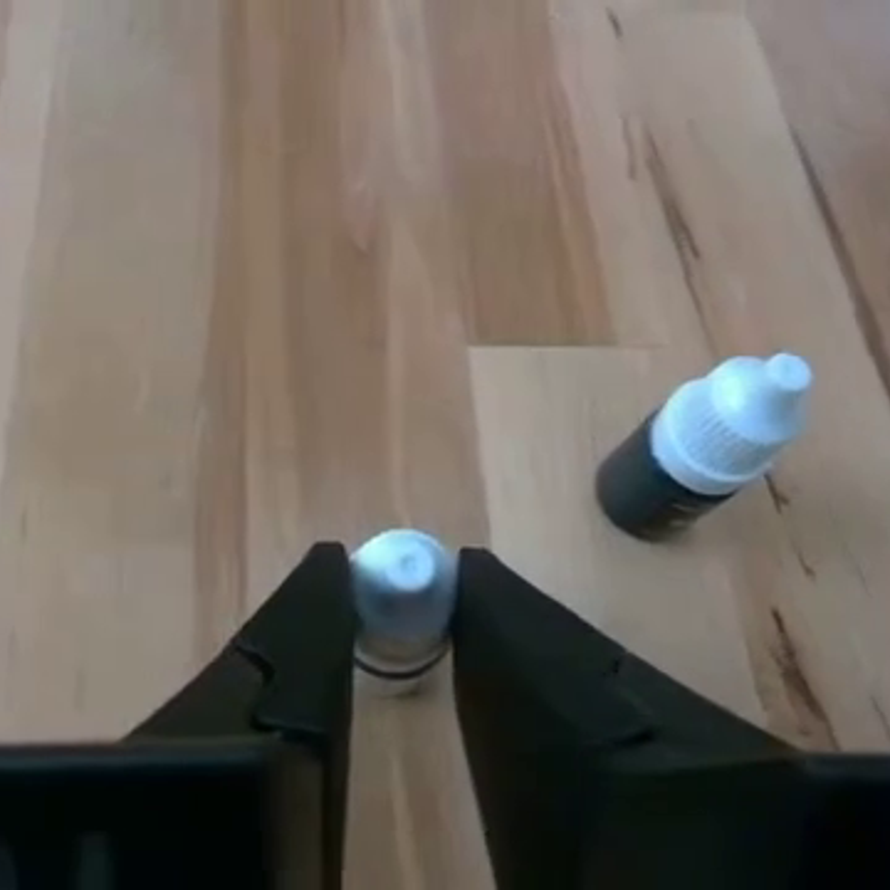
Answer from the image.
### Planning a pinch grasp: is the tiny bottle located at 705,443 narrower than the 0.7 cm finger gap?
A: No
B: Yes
A

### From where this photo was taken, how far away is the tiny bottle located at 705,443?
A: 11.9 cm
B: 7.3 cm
A

